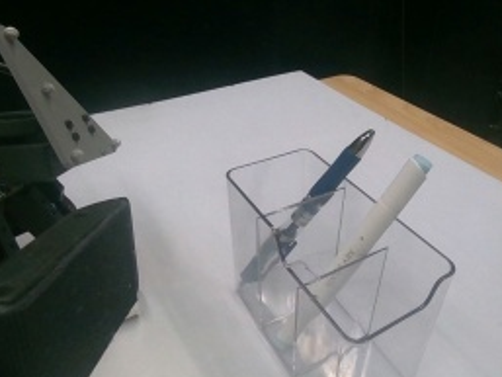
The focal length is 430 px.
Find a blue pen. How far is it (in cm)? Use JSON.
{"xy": [346, 163], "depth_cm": 24.1}
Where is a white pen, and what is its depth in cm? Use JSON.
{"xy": [409, 180], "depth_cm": 20.4}
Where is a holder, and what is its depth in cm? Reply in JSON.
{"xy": [348, 350], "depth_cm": 17.9}
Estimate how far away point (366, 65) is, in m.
1.486
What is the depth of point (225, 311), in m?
0.293
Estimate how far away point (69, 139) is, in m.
0.230
